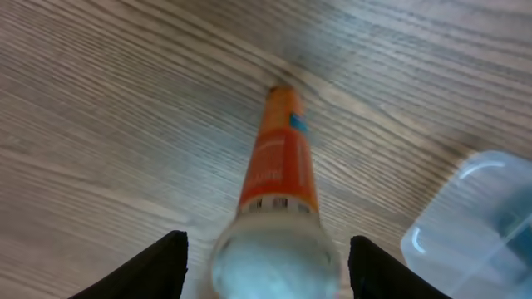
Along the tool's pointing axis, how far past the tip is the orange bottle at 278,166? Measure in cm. 1.1 cm.
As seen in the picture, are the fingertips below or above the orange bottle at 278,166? Below.
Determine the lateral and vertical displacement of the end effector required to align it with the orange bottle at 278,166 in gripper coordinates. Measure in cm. 0.5 cm to the right; 2.6 cm up.
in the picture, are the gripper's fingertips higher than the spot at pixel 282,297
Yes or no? Yes.
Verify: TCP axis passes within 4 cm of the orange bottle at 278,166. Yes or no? Yes.
